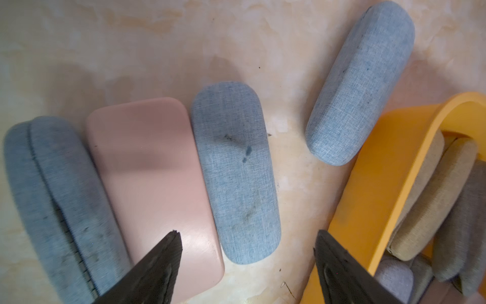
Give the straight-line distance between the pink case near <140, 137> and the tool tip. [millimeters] It's 95 mm.
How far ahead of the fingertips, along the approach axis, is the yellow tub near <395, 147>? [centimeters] 8.1 cm.
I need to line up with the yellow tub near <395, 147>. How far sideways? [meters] 0.143 m right, roughly.
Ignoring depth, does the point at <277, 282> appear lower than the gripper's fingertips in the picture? Yes.
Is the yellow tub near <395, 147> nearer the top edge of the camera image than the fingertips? Yes.
